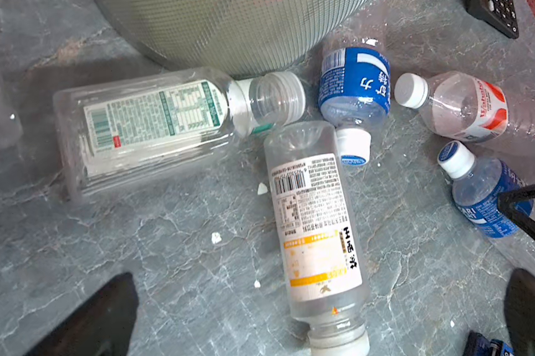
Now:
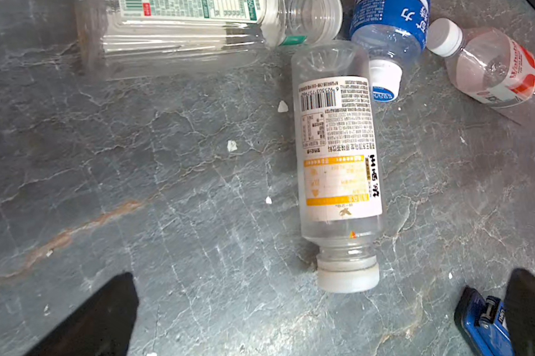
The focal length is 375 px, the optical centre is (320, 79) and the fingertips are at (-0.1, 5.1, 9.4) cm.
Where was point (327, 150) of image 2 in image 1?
[302, 230]
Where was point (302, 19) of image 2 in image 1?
[270, 104]
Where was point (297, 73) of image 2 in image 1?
[270, 157]
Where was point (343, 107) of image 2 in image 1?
[313, 187]
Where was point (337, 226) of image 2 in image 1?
[319, 304]
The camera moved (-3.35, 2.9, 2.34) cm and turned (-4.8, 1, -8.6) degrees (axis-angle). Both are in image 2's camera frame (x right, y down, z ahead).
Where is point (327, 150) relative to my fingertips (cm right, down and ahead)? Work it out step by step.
In image 1: (302, 230)
Lens distortion: small
With the camera's turn undone = (302, 230) rotated by (4.8, -1, 8.6) degrees = (277, 190)
Shift in x = 277 - 327 = -50 px
Pixels from centre = 277 - 320 = -43 px
Depth = (focal length * move right - pixels from centre * move ahead) / shift = (375 * (-3.35) - (-43) * 2.34) / (-50) = (-1256.25 - (-100.62)) / (-50) = -1155.63 / (-50) = 23.1 cm
Right of the camera: about 0.5 cm
Down from the camera: about 4.1 cm
From the fingertips = (right, down, depth) - fingertips = (0.5, 4.1, 23.1) - (-0.1, 5.1, 9.4) = (0.6, -1.0, 13.7) cm
Between the fingers? no
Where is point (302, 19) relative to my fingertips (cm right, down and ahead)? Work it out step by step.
In image 1: (270, 104)
Lens distortion: small, but non-square pixels can throw off triangulation
Depth: about 26.0 cm
Right of the camera: about -1.2 cm
Down from the camera: about -3.9 cm
From the fingertips = (right, down, depth) - fingertips = (-1.2, -3.9, 26.0) - (-0.1, 5.1, 9.4) = (-1.1, -9.0, 16.6) cm
Between the fingers? no
